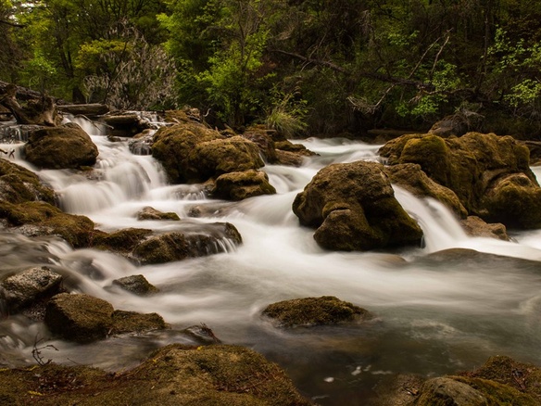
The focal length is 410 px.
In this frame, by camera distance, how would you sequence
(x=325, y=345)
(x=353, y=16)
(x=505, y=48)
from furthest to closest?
(x=353, y=16)
(x=505, y=48)
(x=325, y=345)

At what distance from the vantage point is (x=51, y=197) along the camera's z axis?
8354mm

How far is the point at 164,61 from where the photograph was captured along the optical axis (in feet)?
58.3

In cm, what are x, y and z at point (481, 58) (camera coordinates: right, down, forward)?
(821, -561, 1549)

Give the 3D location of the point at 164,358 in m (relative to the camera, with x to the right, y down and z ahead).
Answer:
(-0.67, 0.99, 2.62)

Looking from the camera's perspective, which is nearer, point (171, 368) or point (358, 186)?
point (171, 368)

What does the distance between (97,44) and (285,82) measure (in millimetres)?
9151

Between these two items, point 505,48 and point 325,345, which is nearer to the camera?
point 325,345

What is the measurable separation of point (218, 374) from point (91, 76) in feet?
62.6

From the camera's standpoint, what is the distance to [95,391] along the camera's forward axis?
2.42m

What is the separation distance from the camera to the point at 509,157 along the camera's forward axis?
33.3 feet

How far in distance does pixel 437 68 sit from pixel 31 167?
14.9m

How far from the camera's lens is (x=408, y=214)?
7.55 meters

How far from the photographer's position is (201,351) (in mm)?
2750

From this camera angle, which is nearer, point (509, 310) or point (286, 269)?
point (509, 310)

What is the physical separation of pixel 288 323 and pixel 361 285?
191 cm

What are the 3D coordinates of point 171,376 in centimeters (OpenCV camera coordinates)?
(-58, 102, 241)

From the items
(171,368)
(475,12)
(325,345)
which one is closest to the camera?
(171,368)

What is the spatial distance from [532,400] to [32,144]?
1084 centimetres

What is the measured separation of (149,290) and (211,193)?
18.1 ft

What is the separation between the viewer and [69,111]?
14.9 m

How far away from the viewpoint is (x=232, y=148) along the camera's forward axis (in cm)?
1091

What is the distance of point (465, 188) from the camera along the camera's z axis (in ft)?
30.9
